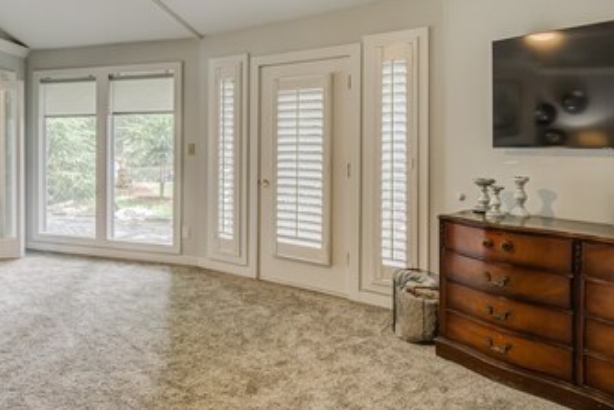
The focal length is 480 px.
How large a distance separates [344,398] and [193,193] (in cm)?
304

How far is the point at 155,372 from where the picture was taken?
9.31ft

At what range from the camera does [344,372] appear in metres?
3.02

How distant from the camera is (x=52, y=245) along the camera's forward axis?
5.57 meters

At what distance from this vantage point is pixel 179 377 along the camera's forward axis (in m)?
2.79

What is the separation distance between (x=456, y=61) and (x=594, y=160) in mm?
1117

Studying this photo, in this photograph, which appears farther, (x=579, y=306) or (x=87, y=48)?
(x=87, y=48)

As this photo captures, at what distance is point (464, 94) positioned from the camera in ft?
11.9

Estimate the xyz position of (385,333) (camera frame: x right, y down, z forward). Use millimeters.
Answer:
(512, 883, 3641)

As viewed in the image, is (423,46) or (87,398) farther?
(423,46)

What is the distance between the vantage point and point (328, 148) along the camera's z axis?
4302 mm

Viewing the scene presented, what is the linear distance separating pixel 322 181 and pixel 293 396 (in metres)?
2.09

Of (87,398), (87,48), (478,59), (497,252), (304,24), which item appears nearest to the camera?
(87,398)

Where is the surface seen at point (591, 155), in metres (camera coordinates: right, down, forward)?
(1.65, -0.32, 3.14)

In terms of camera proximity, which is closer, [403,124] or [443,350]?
[443,350]

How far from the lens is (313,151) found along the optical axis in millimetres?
4376

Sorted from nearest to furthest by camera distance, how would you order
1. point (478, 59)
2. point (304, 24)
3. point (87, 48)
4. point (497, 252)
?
point (497, 252) < point (478, 59) < point (304, 24) < point (87, 48)

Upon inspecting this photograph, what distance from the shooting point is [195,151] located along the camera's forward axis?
16.7 feet

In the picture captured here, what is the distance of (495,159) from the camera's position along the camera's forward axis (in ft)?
11.6

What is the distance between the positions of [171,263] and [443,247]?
3.13 metres

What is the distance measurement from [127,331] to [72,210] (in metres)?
2.77

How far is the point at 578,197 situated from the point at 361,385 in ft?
5.68

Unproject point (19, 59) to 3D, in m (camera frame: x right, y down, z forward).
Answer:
(-3.49, -1.75, 5.22)
